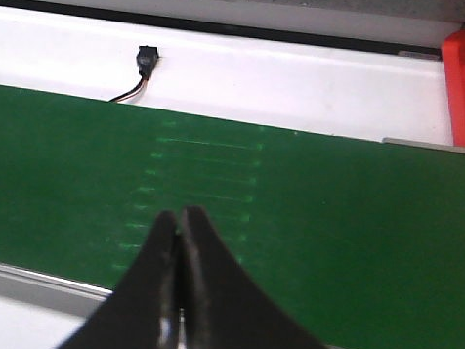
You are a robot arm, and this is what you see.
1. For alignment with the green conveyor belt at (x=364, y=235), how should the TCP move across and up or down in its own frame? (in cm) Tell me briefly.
Move 11.4 centimeters right and 10.6 centimeters down.
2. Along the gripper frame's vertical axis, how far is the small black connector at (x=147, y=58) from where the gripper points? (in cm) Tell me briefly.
Go 4.8 centimeters down.
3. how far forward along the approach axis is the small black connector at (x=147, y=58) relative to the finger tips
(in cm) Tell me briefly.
39.2 centimeters along the approach axis.
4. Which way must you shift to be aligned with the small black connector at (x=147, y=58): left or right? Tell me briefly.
Confirmed: left.
